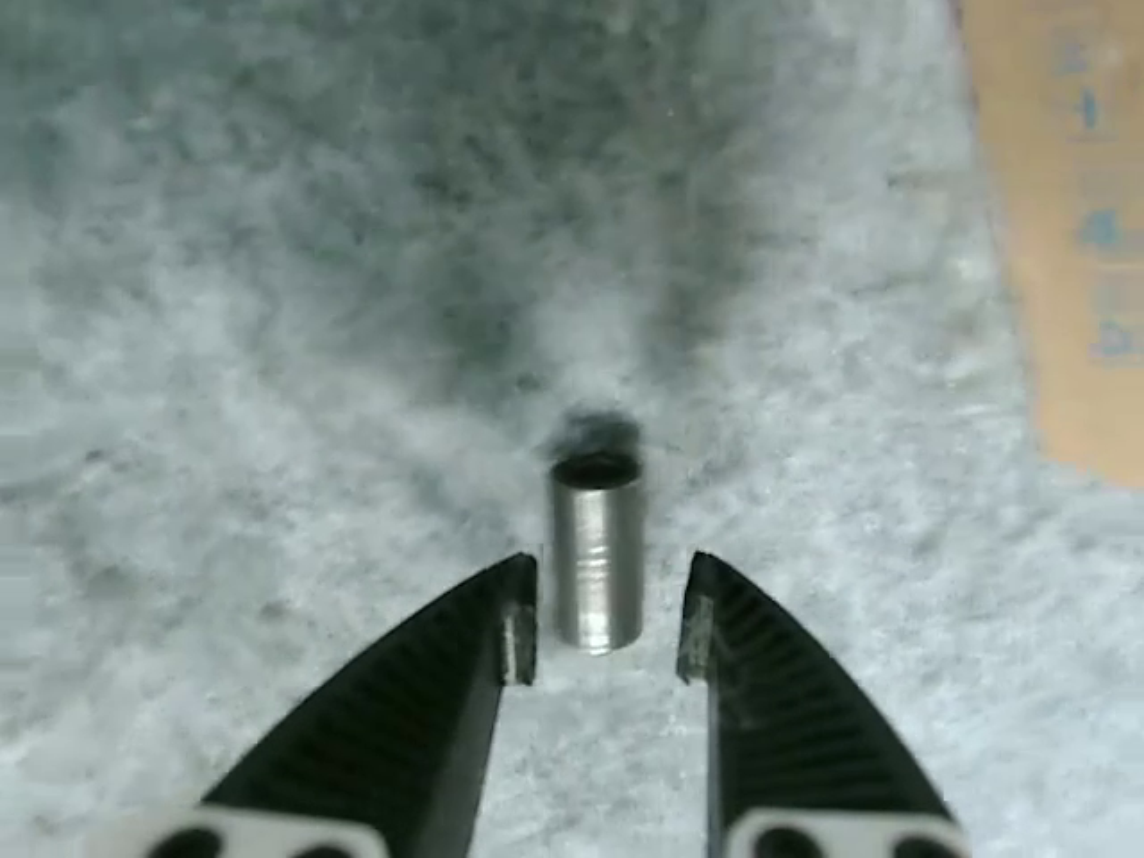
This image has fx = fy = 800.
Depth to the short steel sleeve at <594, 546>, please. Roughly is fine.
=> 15cm or so.
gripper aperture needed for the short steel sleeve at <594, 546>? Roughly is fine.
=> Looks like 2cm.
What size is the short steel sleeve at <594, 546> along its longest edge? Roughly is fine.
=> close to 4cm
